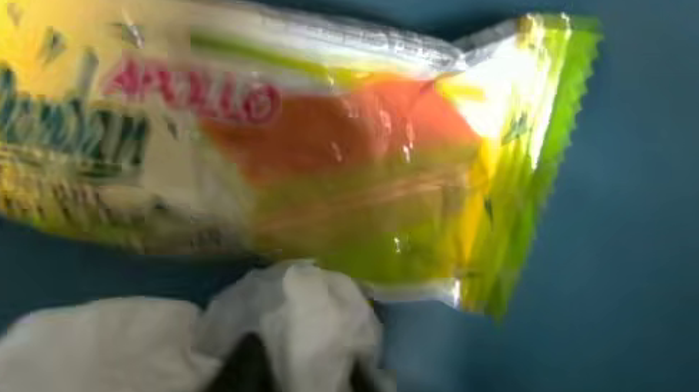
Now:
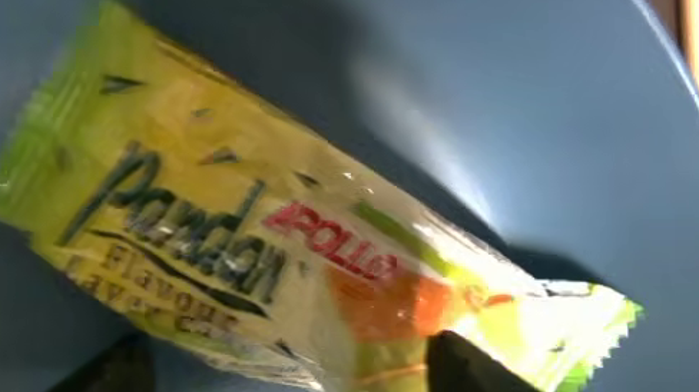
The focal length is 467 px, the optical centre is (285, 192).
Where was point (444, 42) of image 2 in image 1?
out of view
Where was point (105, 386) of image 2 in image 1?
on the gripper
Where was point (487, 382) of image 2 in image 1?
on the gripper
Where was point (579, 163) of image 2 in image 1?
out of view
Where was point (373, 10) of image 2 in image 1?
out of view
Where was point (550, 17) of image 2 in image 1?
out of view
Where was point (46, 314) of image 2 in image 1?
out of view
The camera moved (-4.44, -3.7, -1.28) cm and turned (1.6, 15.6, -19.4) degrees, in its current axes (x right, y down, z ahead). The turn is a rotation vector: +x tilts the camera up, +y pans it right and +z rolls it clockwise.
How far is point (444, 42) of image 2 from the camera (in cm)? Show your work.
Same point in image 1: out of view, so can't triangulate
Depth ≈ 9.4 cm
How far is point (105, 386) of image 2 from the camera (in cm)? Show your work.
Same point in image 1: it moves with the camera, so can't triangulate
Depth ≈ 7.2 cm
